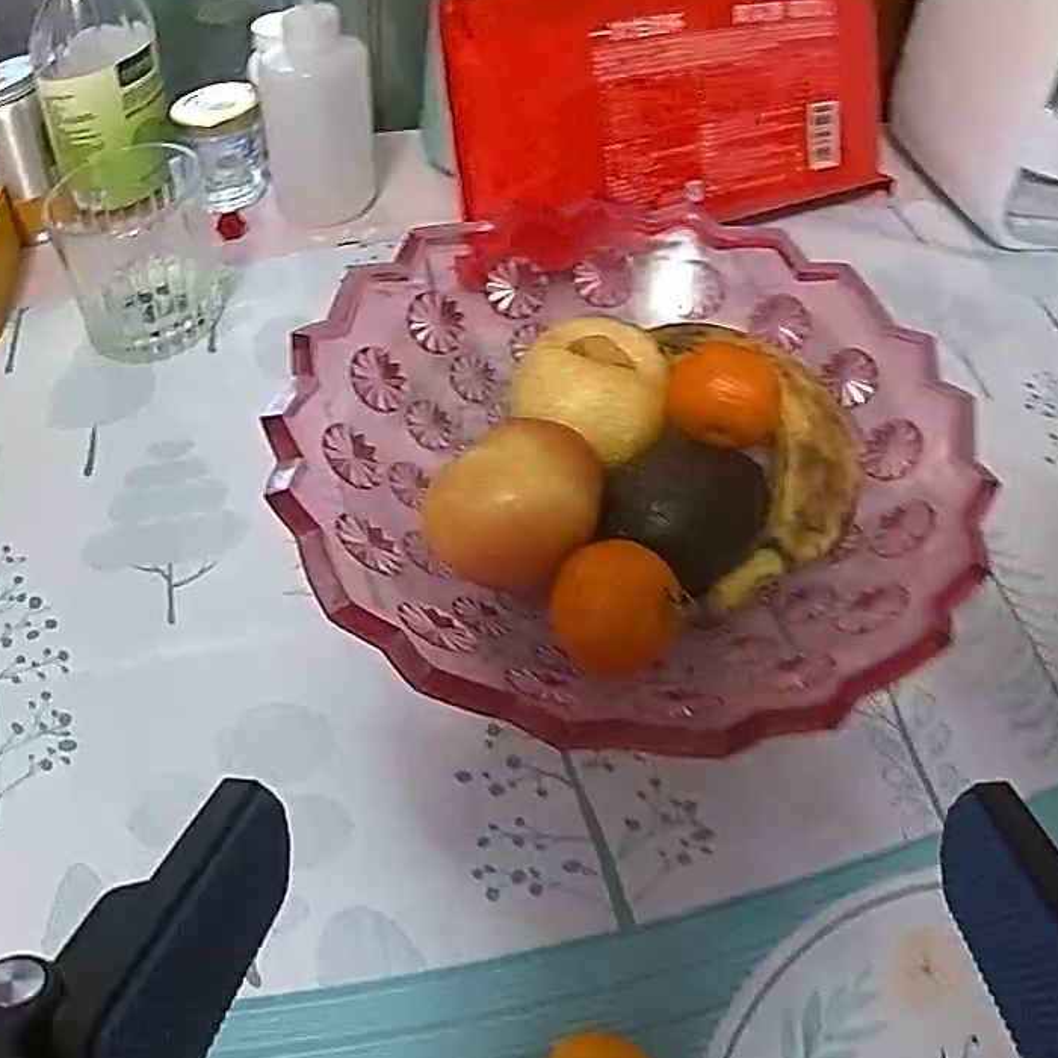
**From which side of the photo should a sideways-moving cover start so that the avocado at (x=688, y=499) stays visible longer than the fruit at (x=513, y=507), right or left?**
Left.

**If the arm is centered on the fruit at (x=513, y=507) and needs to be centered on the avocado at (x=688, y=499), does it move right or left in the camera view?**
Right.

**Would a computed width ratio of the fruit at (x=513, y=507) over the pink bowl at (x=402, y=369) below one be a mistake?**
No.

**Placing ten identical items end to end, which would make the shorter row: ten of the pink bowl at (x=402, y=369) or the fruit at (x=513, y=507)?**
The fruit.

